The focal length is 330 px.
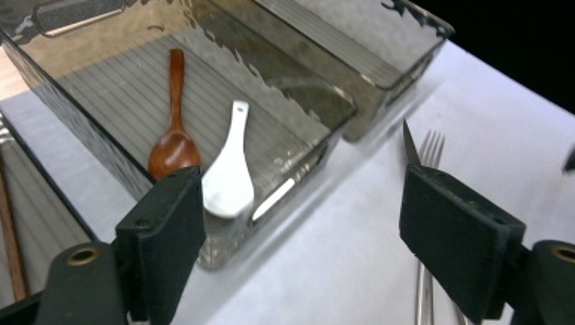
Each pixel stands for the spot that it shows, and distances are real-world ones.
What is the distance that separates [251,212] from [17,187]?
18.4cm

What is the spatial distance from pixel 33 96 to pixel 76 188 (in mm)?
111

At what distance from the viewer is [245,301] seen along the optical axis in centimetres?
22.6

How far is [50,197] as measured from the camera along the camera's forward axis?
0.234m

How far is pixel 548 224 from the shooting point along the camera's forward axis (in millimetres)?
324

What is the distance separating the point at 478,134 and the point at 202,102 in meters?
0.311

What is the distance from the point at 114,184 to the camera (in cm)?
25.3

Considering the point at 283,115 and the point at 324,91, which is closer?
the point at 324,91

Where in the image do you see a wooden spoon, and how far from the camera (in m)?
[173,142], 0.263 m

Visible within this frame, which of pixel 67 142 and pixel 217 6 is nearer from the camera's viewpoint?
pixel 67 142

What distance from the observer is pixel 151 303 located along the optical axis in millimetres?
68

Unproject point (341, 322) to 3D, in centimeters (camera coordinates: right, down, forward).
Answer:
(3.8, 11.5, 23.2)

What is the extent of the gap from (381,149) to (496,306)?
0.270 metres

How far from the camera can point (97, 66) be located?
0.317 metres

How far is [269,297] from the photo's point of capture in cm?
23.1

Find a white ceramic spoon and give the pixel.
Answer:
(229, 176)

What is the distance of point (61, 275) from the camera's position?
0.189 ft

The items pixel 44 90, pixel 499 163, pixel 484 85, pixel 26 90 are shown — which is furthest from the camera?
pixel 484 85

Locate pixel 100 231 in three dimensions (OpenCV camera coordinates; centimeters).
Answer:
(-13.6, 5.1, 23.1)
